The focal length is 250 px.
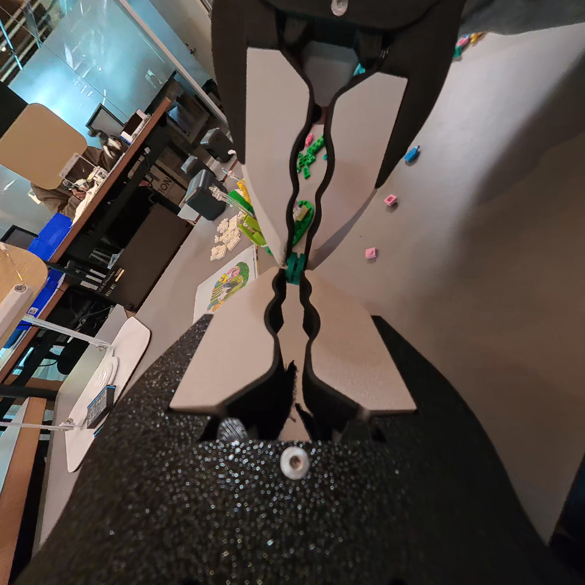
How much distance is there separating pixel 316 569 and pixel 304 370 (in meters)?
0.044

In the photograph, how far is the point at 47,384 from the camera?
2173mm

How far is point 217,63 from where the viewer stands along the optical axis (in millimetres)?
97

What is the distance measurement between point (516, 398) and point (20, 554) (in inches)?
24.63

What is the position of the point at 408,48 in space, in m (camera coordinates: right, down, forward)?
(0.044, -0.092, 0.092)

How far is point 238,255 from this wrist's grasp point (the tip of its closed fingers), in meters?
0.223

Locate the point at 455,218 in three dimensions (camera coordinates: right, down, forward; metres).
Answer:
(0.117, -0.053, 0.176)

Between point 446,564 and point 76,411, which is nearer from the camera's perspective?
point 446,564

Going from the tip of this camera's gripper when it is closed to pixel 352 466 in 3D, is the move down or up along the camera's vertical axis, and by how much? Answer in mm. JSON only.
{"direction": "down", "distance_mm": 44}

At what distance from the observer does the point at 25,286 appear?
0.365 meters

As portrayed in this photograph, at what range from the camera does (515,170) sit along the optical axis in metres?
0.164

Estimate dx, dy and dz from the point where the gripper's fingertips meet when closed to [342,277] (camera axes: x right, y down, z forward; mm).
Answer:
(44, -4, 72)

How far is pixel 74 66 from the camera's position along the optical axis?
2682mm

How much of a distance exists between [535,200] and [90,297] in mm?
2215

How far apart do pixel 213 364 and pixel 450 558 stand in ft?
0.210

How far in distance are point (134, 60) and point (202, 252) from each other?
4.111 metres

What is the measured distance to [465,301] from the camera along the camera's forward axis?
14.8 cm

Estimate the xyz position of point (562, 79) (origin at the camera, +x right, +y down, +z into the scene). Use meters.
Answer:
(0.190, -0.150, 0.173)

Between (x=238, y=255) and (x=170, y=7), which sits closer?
(x=238, y=255)

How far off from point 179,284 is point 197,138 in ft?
16.010

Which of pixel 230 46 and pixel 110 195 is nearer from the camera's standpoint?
pixel 230 46

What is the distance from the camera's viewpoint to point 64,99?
269.5 centimetres

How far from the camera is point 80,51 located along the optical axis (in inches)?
105.64

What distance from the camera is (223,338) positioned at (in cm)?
8.4

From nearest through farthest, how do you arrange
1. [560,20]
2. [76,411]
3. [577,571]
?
[577,571] < [560,20] < [76,411]

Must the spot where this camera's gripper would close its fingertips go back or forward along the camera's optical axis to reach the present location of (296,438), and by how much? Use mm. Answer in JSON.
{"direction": "forward", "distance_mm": 31}

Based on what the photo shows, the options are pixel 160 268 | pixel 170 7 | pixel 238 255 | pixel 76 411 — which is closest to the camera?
pixel 238 255
